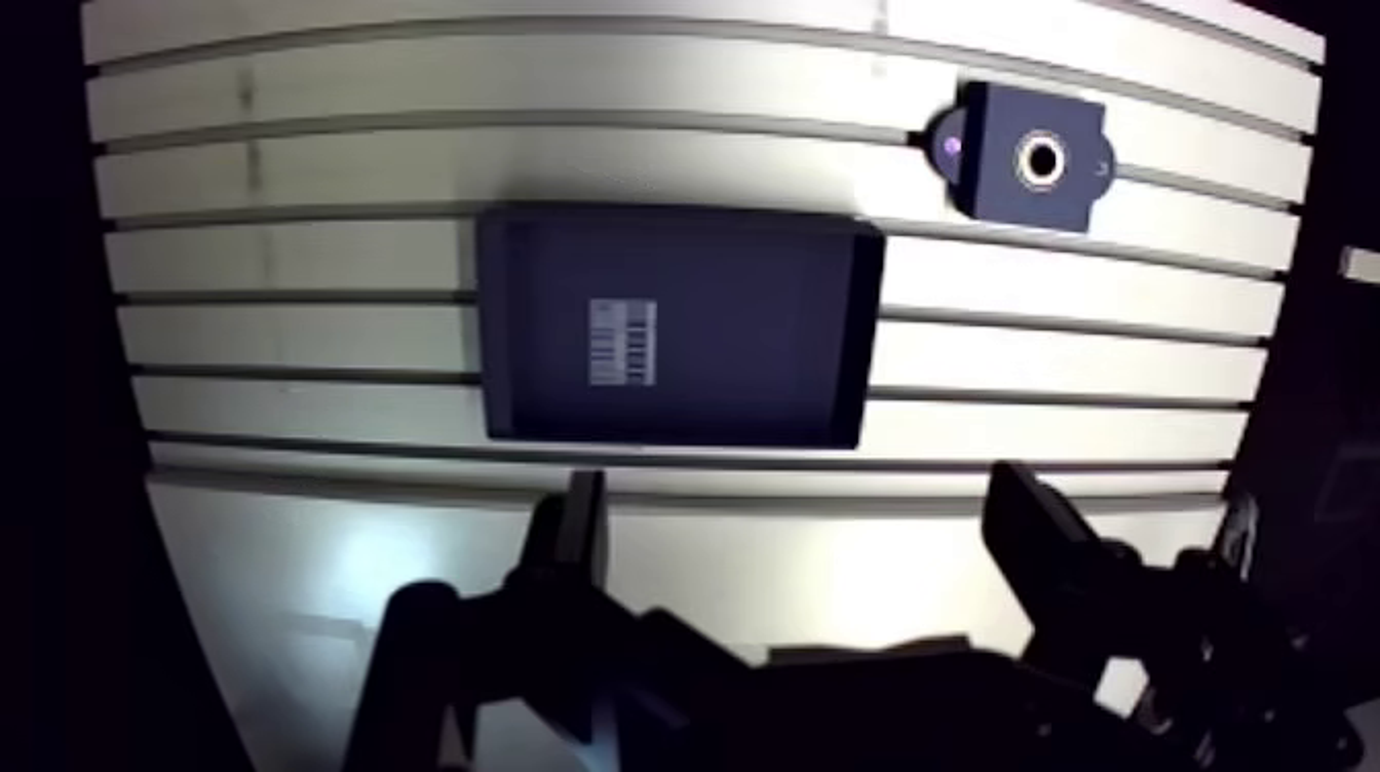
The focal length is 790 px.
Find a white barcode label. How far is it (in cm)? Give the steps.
Position in the image: (621, 317)
Opposite edges: (623, 300), (623, 384)
Size in the image = 384 − 300 = 84 px
True size ≈ 4.8 cm
Depth = focal length × true size / size in the image = 790 × 4.8 / 84 = 45.1 cm
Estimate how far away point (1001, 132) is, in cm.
36.6
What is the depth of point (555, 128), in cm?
39.2
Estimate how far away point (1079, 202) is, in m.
0.381
